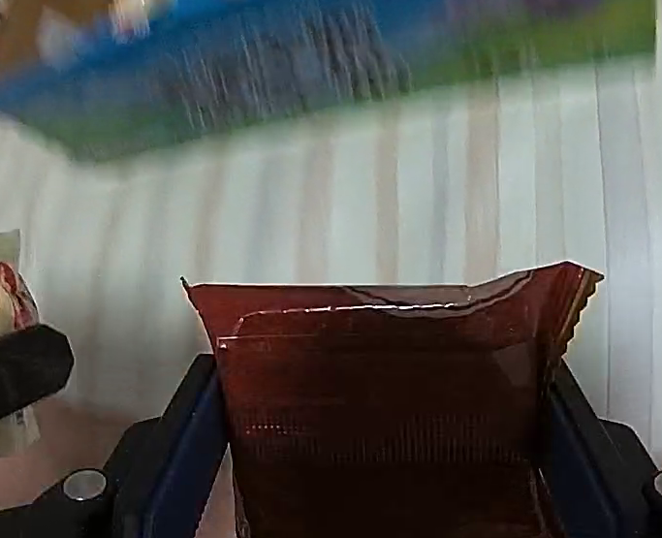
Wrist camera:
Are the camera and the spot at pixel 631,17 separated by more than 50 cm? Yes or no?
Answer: no
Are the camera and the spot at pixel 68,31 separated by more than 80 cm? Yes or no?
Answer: no
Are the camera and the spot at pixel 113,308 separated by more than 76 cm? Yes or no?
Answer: no
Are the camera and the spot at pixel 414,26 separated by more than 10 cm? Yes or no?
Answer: yes
